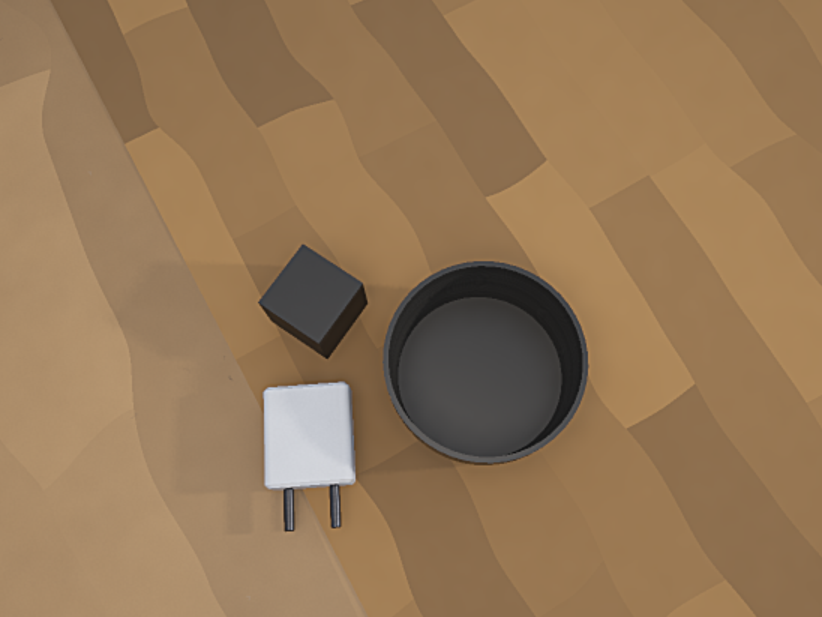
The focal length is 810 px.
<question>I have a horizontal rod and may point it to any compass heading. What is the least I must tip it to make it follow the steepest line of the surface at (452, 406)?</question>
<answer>0 degrees</answer>
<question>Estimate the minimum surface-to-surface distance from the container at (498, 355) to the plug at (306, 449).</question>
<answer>1.7 cm</answer>
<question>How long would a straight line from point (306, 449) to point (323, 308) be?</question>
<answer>5.8 cm</answer>
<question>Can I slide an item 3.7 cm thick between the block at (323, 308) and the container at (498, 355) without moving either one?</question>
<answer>nope</answer>
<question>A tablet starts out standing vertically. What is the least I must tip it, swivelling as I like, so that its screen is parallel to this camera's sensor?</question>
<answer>74 degrees</answer>
